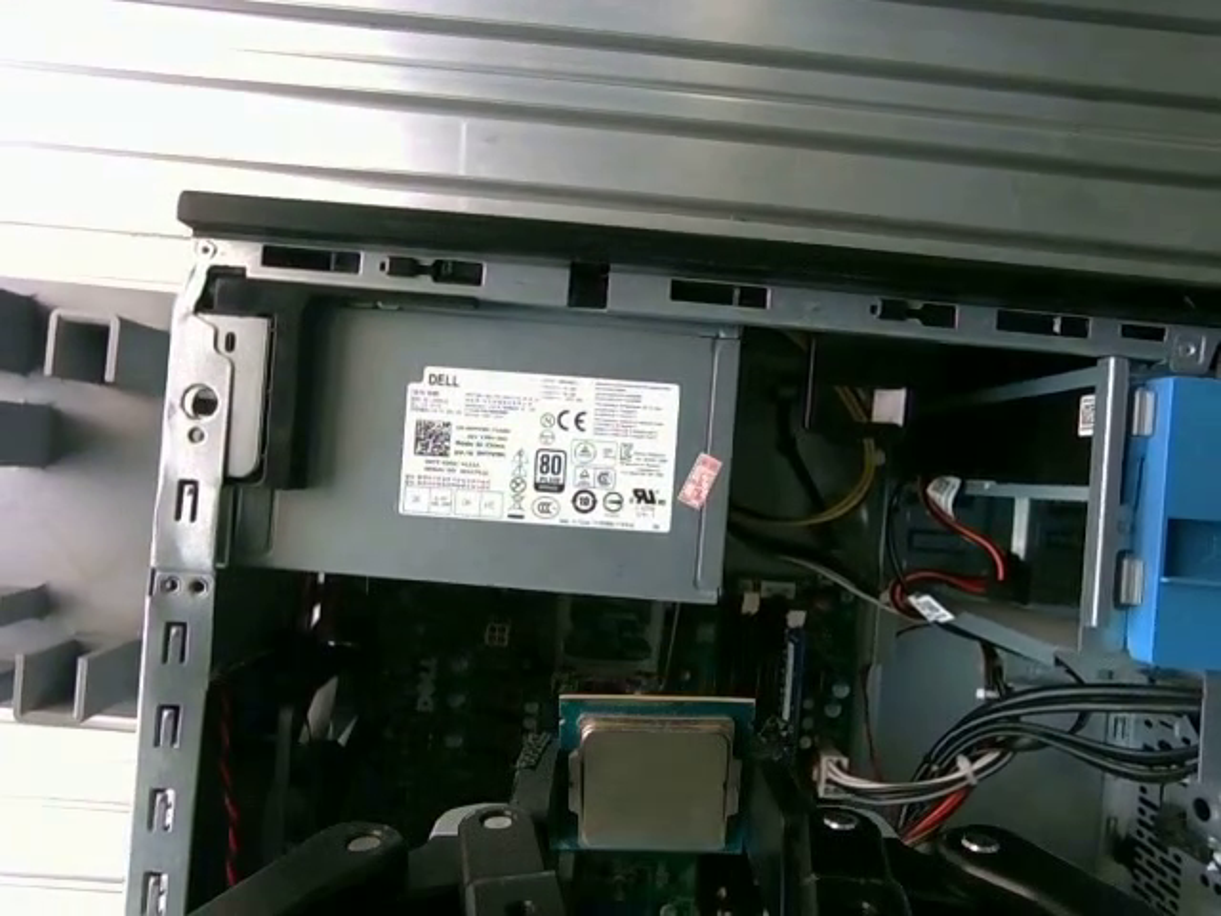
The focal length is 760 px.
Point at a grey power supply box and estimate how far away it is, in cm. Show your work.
Pixel: (498, 447)
Endpoints: (313, 431), (728, 466)
Size in pixels = √((728 − 313)² + (466 − 431)²) = 416 px
Physical size ≈ 11.8 cm
Depth = focal length × physical size / size in pixels = 760 × 11.8 / 416 = 21.6 cm
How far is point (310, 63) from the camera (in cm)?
37.3
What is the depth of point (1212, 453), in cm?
20.7
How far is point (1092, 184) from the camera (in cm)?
37.8
